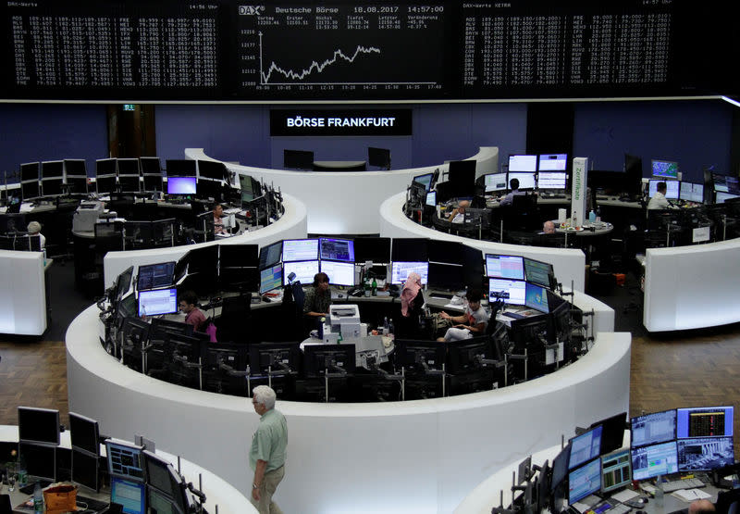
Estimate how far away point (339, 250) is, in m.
11.285
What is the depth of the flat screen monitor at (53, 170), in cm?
1564.1
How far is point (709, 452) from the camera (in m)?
6.934
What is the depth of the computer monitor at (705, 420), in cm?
689.8
